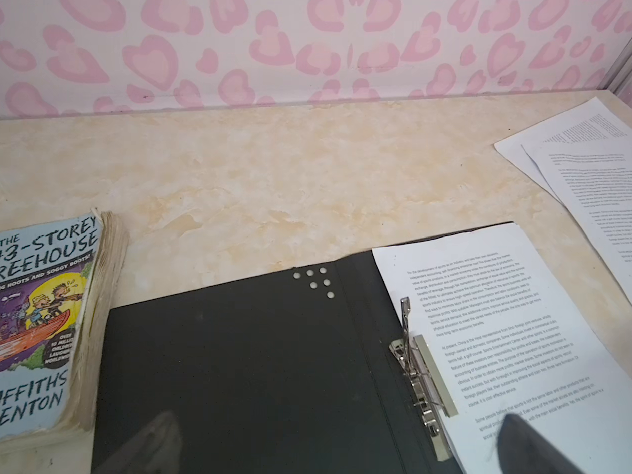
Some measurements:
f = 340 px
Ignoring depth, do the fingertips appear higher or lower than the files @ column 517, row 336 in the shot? Lower.
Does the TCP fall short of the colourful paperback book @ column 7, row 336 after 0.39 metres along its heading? No.
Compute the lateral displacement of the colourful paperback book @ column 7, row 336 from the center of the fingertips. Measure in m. left 0.271
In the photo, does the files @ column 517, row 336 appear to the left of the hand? No.
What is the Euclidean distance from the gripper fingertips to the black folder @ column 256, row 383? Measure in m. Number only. 0.230
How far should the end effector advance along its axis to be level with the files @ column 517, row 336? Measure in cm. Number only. 20.9
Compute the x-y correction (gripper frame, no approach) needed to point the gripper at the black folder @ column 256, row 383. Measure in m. left 0.068, down 0.154
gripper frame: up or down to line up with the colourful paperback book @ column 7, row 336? down
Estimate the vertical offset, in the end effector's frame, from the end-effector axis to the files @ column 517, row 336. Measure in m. down 0.155
